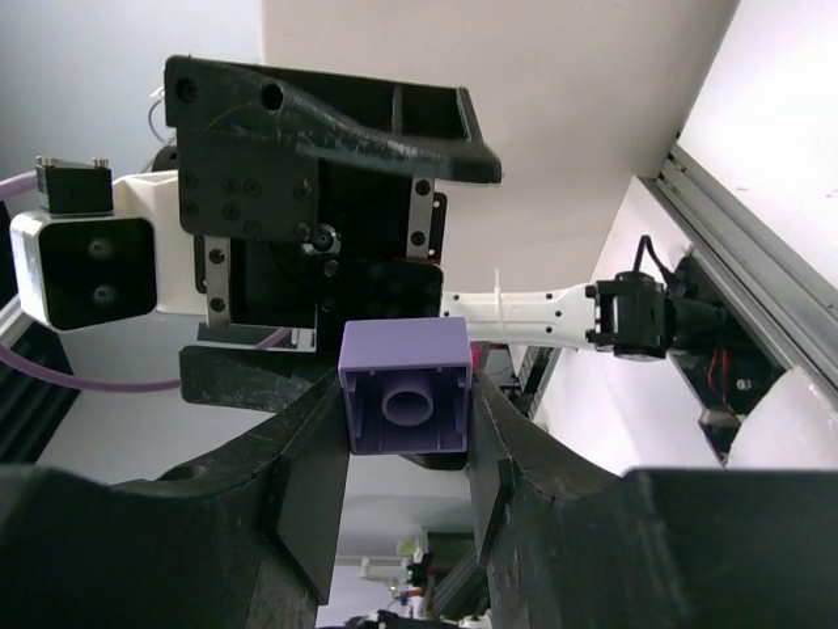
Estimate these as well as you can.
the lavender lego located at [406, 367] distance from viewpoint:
5 inches
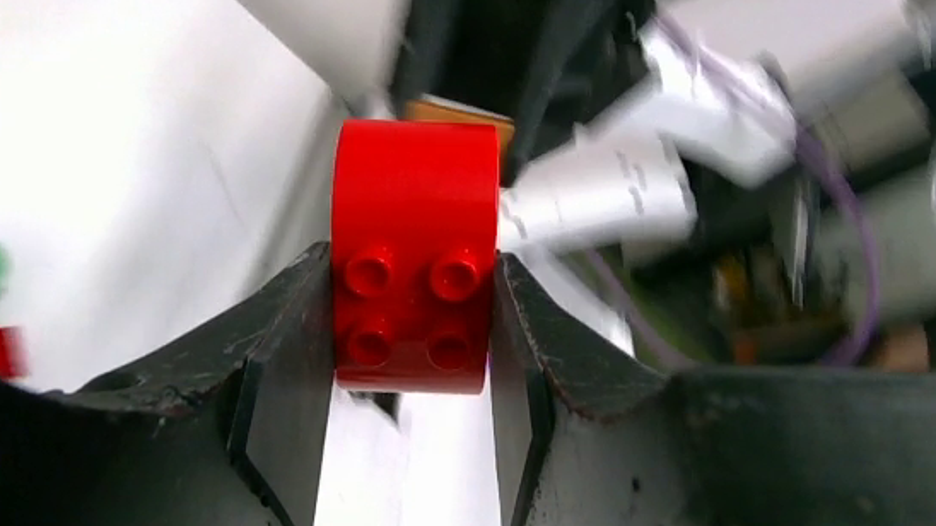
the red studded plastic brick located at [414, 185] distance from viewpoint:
5 inches
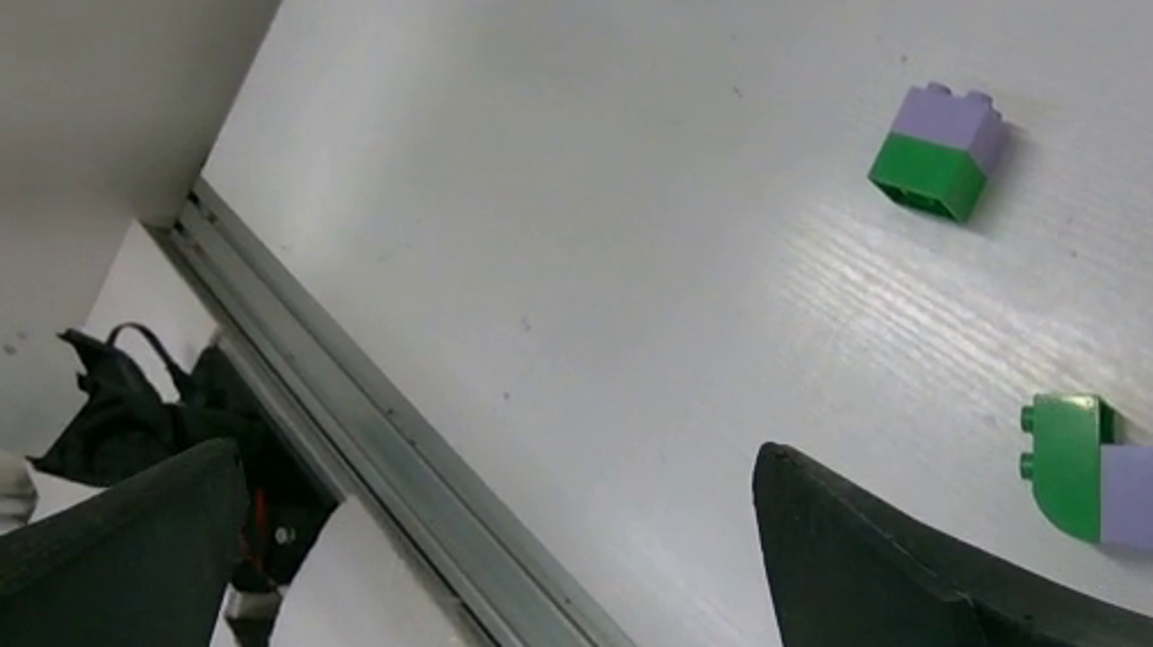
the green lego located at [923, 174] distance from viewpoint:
13 inches
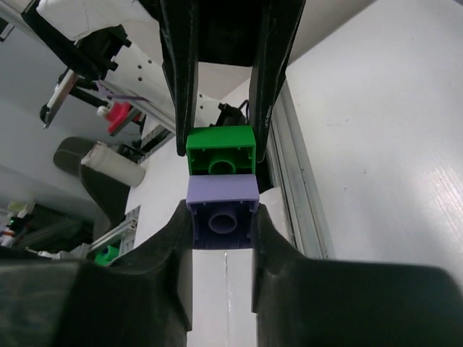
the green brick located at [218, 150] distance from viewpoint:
5 inches
